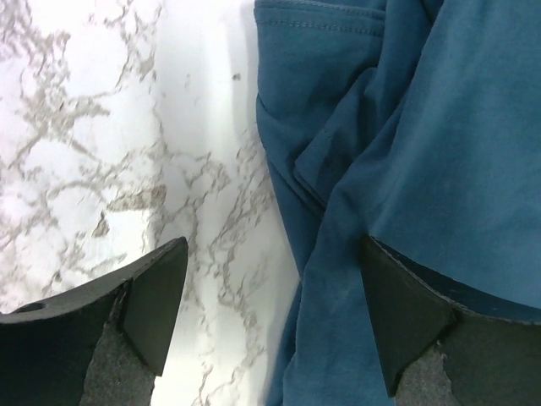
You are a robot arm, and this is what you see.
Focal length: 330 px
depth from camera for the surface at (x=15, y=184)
~14.1 centimetres
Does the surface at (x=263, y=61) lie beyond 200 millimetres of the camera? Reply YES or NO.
NO
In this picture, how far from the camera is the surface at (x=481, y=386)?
~6.4 centimetres
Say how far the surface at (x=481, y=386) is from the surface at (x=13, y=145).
~18.0 centimetres
